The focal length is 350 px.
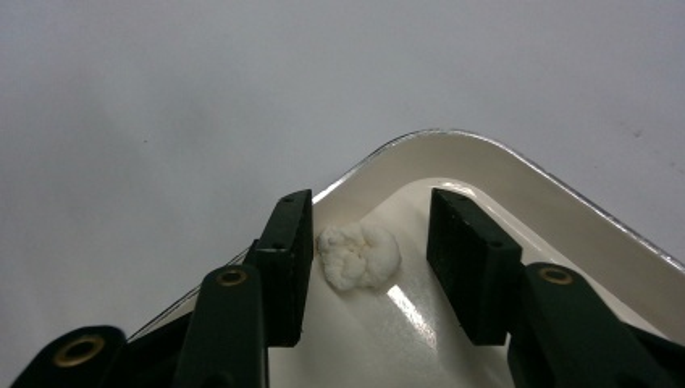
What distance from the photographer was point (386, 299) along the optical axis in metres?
0.106

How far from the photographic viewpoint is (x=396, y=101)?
0.147 m

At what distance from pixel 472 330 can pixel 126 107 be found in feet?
0.577

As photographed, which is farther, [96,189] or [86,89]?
[86,89]

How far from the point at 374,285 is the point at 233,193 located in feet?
0.218

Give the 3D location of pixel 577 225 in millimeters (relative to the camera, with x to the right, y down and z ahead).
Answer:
(66, 9, 98)

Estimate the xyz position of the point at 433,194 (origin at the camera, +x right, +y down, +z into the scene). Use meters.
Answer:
(0.024, 0.000, 0.091)

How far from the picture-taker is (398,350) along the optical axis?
0.325 feet

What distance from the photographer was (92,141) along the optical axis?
0.522ft

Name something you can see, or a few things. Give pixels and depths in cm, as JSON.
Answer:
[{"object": "loose marshmallow", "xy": [359, 257], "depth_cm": 10.2}]

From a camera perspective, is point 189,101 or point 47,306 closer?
point 47,306

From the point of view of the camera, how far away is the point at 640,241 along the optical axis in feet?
0.289

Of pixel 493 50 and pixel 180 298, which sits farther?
pixel 493 50

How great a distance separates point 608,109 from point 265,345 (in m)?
0.147

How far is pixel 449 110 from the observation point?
0.141m

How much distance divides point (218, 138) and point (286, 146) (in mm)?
31

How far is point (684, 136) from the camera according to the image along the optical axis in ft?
0.400

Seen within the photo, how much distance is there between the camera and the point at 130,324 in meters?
0.114
